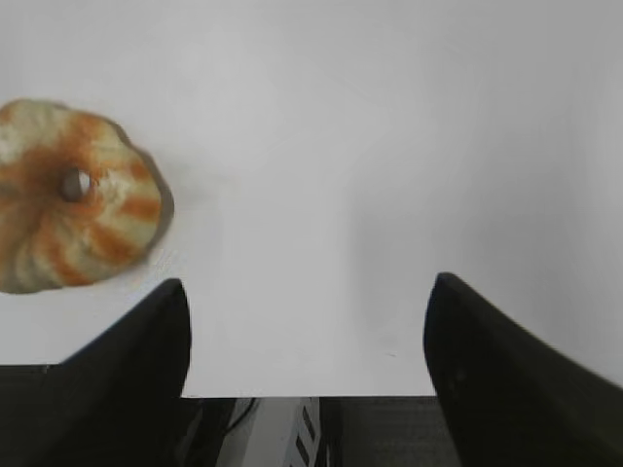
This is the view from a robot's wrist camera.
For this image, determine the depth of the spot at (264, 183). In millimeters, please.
About 272 millimetres.
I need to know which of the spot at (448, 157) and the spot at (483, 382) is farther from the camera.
That's the spot at (448, 157).
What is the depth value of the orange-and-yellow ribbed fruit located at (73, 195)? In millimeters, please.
Its depth is about 264 millimetres.
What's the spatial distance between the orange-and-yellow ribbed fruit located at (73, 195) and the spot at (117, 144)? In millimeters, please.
It comes to 38 millimetres.
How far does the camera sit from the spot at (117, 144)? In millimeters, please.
258 millimetres from the camera.
